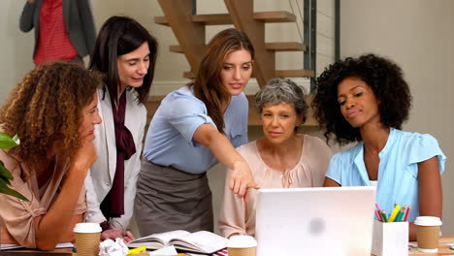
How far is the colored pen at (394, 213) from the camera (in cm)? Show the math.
Edges: (398, 204), (389, 222)
Actual size across the line of sight ≈ 5.6 cm
Apparent size = √((398 − 389)² + (222 − 204)²) = 20 px
Focal length ≈ 710 px
Depth = focal length × actual size / apparent size = 710 × 5.6 / 20 = 198.8 cm
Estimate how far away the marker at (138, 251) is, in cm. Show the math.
Edges: (127, 252), (146, 248)
Actual size across the line of sight ≈ 5.6 cm
Apparent size = √((146 − 127)² + (252 − 248)²) = 19 px
Depth = focal length × actual size / apparent size = 710 × 5.6 / 19 = 209.3 cm
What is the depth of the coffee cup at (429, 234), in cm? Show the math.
Edges: (428, 216), (428, 252)
Actual size across the line of sight ≈ 10.8 cm
Apparent size = 252 − 216 = 36 px
Depth = focal length × actual size / apparent size = 710 × 10.8 / 36 = 213.0 cm
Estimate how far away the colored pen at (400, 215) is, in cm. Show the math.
Edges: (404, 206), (397, 221)
Actual size across the line of sight ≈ 5.0 cm
Apparent size = √((404 − 397)² + (221 − 206)²) = 17 px
Depth = focal length × actual size / apparent size = 710 × 5.0 / 17 = 208.8 cm
